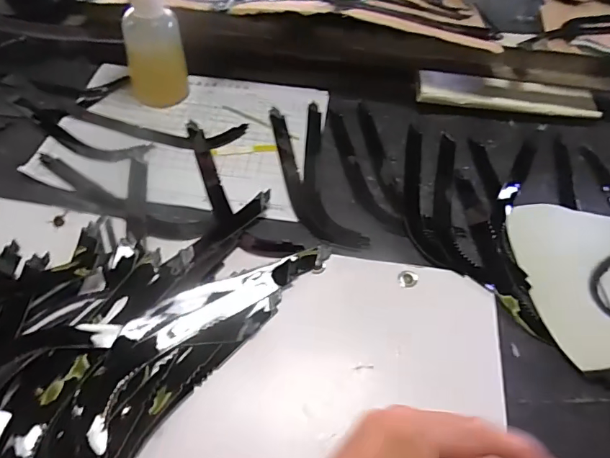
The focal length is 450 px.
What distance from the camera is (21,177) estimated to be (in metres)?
0.45

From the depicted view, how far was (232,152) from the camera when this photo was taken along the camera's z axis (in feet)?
1.60

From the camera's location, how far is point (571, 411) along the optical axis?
334 millimetres

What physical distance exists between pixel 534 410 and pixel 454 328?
0.08 meters

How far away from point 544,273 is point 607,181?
16.5 cm

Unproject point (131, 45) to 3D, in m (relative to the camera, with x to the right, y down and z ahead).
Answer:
(-0.188, -0.199, 0.490)

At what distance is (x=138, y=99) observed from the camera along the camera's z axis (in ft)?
1.78

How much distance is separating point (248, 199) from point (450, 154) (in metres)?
0.23

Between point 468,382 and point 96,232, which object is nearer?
point 468,382

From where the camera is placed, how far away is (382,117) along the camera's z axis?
53.8 cm

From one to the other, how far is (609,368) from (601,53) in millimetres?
365

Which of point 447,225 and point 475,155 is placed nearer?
point 447,225

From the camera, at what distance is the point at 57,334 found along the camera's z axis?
0.34m

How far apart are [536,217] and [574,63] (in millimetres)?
222

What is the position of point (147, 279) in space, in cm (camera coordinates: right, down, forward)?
(-13.2, 4.2, 38.1)

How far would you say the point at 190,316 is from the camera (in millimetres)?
363

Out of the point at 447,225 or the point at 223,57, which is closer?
the point at 447,225

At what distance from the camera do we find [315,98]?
551 millimetres

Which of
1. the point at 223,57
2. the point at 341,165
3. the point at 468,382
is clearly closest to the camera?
the point at 468,382

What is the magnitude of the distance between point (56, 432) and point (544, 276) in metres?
0.40

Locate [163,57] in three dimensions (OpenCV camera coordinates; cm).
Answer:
(-15.7, -18.9, 50.1)

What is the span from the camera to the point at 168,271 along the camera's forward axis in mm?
387

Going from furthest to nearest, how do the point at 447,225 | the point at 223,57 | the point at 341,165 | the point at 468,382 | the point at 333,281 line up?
the point at 223,57 → the point at 341,165 → the point at 447,225 → the point at 333,281 → the point at 468,382
